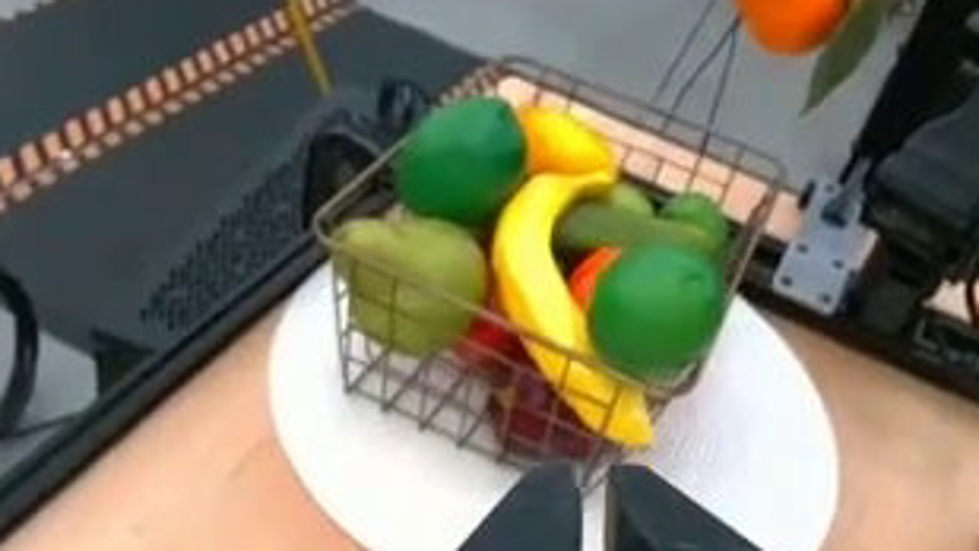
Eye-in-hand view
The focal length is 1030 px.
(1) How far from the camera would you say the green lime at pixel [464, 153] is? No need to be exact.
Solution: I'd estimate 59 cm.
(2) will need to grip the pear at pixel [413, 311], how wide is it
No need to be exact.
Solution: My estimate is 8 cm.
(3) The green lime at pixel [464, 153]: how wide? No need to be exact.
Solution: Best guess: 7 cm.
